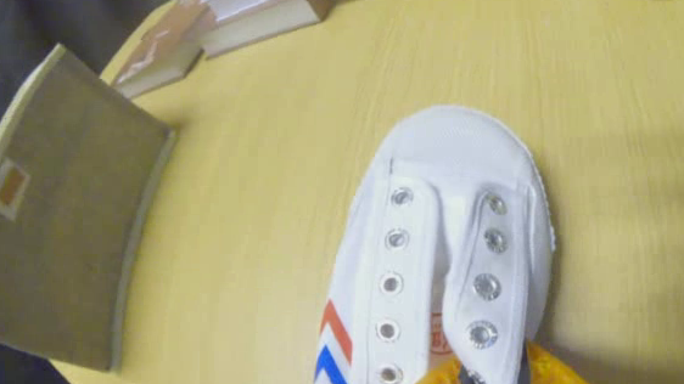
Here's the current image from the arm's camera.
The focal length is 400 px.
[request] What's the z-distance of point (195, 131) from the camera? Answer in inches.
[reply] It's about 15.3 inches away.
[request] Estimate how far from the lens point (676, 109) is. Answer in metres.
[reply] That's 0.171 metres.
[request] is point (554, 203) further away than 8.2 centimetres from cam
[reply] Yep
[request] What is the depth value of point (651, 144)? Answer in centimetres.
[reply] About 17.2 centimetres.
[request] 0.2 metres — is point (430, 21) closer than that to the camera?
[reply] Nope
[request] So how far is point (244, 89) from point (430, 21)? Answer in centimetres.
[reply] Estimated: 18.9 centimetres.
